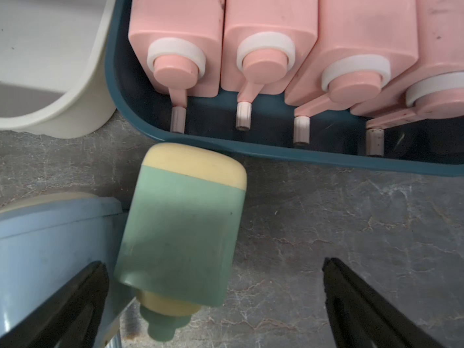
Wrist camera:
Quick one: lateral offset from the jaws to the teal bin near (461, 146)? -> 149mm right
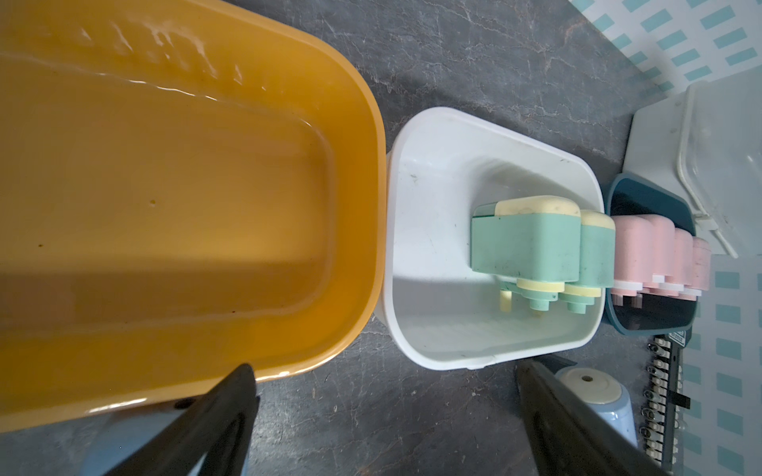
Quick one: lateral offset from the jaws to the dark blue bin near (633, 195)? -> 323mm right
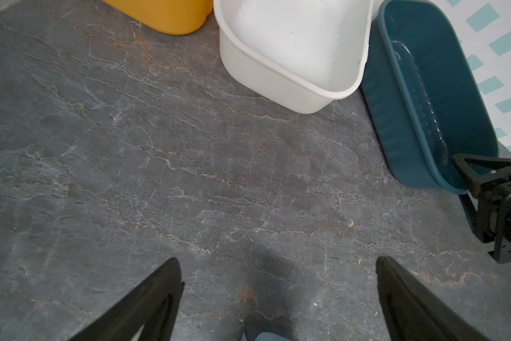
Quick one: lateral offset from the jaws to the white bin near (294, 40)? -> 26mm right
